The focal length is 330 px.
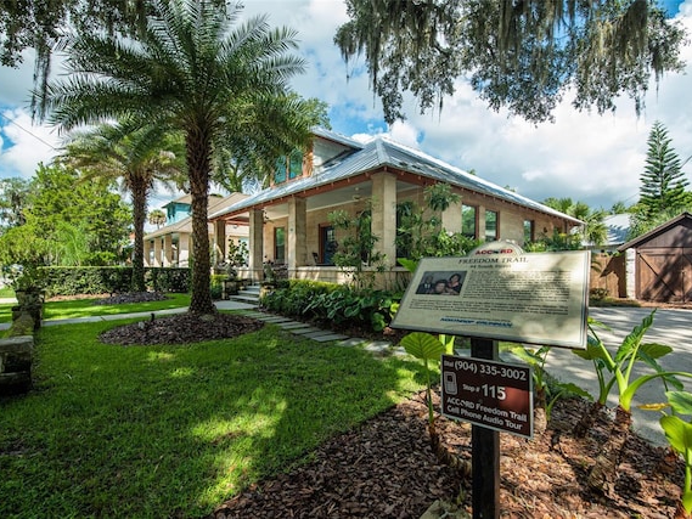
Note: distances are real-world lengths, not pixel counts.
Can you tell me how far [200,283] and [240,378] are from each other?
173 inches

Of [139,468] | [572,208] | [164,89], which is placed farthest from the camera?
[572,208]

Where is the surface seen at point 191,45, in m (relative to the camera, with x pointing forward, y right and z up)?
(6.88, -3.15, 4.38)

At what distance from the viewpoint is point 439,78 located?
10.2 metres

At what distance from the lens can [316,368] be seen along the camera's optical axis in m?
4.89

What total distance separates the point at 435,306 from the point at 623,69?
11.2m

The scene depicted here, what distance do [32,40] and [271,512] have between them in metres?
6.01

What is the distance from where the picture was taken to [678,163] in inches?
1145

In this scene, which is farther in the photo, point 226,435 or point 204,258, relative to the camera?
point 204,258

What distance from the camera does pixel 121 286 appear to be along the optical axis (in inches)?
651

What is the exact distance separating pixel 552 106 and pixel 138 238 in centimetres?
1716

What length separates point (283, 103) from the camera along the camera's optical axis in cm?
817

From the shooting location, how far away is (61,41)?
481 cm

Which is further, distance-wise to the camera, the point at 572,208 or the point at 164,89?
the point at 572,208

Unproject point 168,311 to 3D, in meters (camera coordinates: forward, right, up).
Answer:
(10.39, -5.47, -1.62)

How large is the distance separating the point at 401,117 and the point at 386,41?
307 cm

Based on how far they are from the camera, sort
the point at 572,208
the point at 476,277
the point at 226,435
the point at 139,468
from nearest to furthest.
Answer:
1. the point at 476,277
2. the point at 139,468
3. the point at 226,435
4. the point at 572,208

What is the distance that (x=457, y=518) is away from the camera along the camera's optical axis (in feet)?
6.39

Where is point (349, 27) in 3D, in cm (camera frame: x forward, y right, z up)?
(821, 10, 574)

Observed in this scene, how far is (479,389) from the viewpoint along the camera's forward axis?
1837 mm

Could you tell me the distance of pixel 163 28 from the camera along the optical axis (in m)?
6.73

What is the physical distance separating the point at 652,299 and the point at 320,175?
49.8 feet

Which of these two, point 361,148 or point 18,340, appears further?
point 361,148
